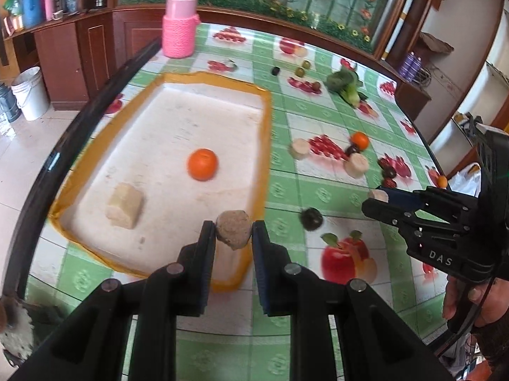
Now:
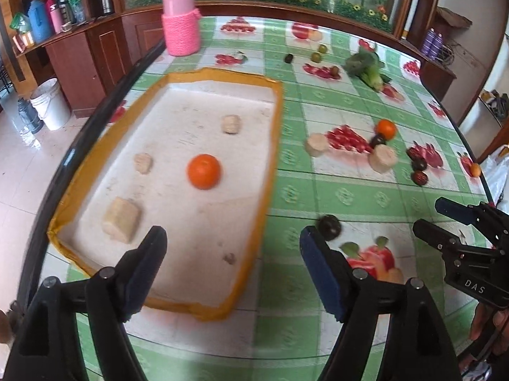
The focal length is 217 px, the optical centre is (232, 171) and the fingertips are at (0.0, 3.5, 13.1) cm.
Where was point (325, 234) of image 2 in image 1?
[308, 224]
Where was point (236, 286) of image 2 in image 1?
[238, 268]
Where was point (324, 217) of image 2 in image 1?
[308, 210]
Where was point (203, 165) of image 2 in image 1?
[204, 158]
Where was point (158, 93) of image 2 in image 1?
[155, 90]
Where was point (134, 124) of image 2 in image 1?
[132, 117]
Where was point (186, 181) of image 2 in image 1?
[185, 172]
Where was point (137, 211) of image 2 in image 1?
[140, 198]
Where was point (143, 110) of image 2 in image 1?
[141, 105]
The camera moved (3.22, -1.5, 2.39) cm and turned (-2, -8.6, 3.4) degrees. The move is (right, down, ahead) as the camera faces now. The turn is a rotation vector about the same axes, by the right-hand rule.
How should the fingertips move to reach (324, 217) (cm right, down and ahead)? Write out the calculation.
Same point in image 1: (308, 210)
Lens distortion: too large to triangulate
Estimated depth ≈ 19.2 cm
Right of the camera ≈ 8.9 cm
Down from the camera ≈ 4.5 cm
Offset = (right, down, depth) - fingertips = (8.9, 4.5, 19.2) - (0.0, 3.5, 13.1) = (8.9, 1.0, 6.1) cm
Between the fingers? no
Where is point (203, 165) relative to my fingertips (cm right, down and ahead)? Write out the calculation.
Same point in image 1: (204, 158)
Lens distortion: small
Corrected for the turn = (204, 158) rotated by (2, 8.6, -3.4) degrees = (236, 151)
Shift in x = 236 - 203 = 33 px
Pixels from centre = 236 - 232 = 4 px
Depth = (focal length · move right - pixels from centre · move ahead) / shift = (217 · 3.22 - 4 · 2.39) / 33 = (698.74 - 9.56) / 33 = 689.18 / 33 = 20.9 cm
Right of the camera = (x - centre x) · depth / focal length = (203 - 232) · 20.9 / 217 = -2.8 cm
Down from the camera = (y - centre y) · depth / focal length = (165 - 171) · 20.9 / 217 = -0.6 cm
Offset = (right, down, depth) - fingertips = (-2.8, -0.6, 20.9) - (0.0, 3.5, 13.1) = (-2.8, -4.1, 7.8) cm
Between the fingers? no
